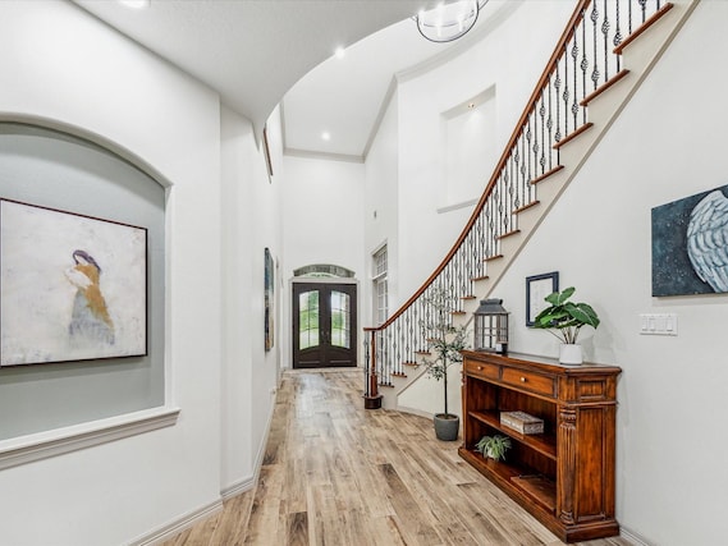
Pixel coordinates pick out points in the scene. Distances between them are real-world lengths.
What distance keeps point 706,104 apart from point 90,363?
3.27 m

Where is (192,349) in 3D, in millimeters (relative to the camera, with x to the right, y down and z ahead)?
(-1085, 486, 2463)

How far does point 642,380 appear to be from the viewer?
2.13m

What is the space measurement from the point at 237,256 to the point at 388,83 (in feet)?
16.8

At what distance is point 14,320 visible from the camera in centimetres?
169

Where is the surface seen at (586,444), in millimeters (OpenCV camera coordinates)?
(1290, 993, 2242)

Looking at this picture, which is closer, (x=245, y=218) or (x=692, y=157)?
(x=692, y=157)

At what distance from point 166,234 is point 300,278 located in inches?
269

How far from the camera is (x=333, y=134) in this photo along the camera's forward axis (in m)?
8.64

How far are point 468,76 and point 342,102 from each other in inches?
103

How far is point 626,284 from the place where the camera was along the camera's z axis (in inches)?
88.2

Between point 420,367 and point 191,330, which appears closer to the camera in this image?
point 191,330

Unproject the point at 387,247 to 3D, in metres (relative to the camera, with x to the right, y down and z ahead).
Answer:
(0.44, -0.49, 7.43)

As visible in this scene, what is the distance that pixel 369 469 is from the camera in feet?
10.6

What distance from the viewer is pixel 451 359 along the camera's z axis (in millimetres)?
4089

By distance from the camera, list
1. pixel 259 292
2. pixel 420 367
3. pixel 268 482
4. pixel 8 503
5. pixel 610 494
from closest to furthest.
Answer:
pixel 8 503, pixel 610 494, pixel 268 482, pixel 259 292, pixel 420 367

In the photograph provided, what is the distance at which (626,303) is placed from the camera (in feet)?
7.36

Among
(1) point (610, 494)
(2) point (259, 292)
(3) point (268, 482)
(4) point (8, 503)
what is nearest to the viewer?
(4) point (8, 503)

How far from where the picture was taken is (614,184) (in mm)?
2326

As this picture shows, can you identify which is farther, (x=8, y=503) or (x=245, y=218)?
(x=245, y=218)

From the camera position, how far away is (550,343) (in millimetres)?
2942

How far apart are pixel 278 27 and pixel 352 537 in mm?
2859

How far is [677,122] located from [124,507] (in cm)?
349
